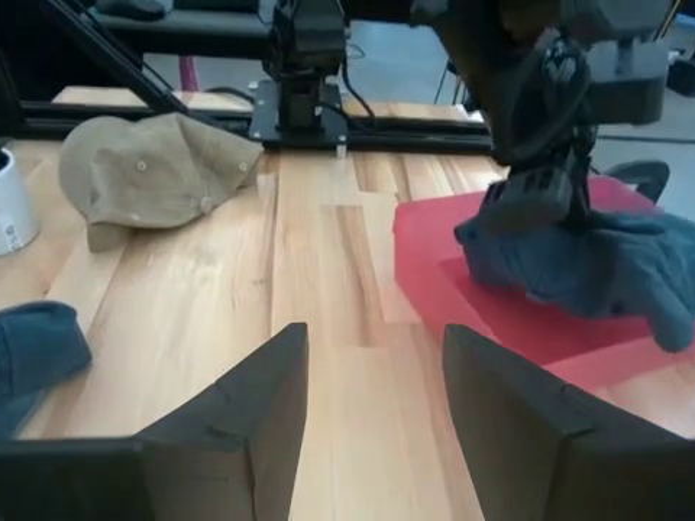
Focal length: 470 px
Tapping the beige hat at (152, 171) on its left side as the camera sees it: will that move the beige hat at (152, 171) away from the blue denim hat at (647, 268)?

no

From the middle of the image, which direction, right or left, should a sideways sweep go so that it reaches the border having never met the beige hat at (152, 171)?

right

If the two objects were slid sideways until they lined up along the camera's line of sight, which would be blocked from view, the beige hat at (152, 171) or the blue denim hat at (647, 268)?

the beige hat

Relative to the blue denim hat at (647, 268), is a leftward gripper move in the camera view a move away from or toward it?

away from

